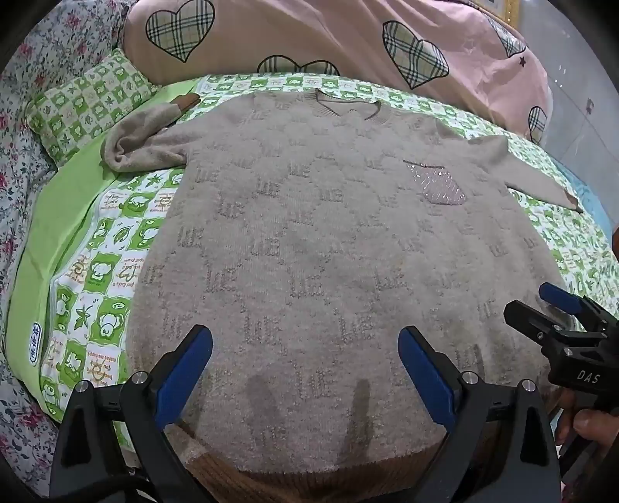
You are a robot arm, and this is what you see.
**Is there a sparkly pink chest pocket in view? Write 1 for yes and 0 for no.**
1

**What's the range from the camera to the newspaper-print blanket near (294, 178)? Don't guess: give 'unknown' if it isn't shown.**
unknown

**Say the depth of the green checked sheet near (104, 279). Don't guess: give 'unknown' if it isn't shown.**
About 0.169 meters.

